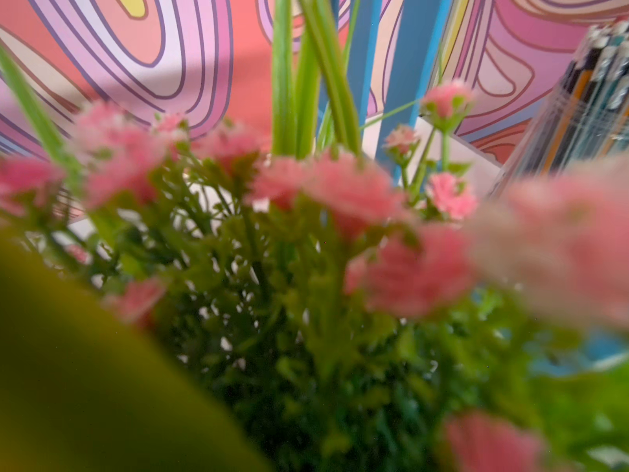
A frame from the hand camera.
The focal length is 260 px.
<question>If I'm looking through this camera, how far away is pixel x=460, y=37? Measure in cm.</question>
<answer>46.2 cm</answer>
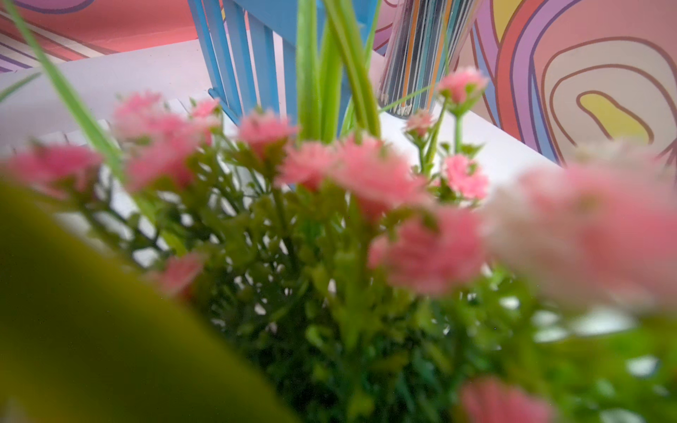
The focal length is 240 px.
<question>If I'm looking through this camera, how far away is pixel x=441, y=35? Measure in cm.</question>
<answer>24.9 cm</answer>
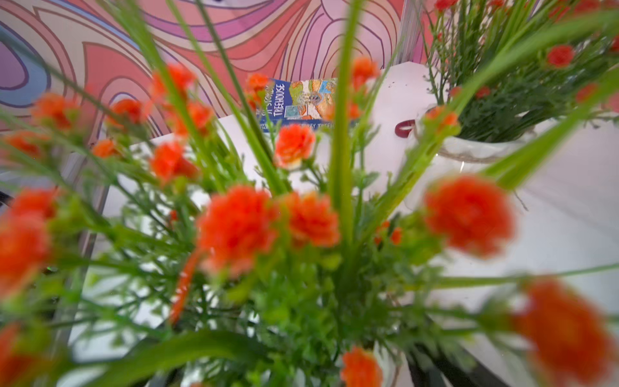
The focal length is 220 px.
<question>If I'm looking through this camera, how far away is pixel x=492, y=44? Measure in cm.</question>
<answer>15.9 cm</answer>
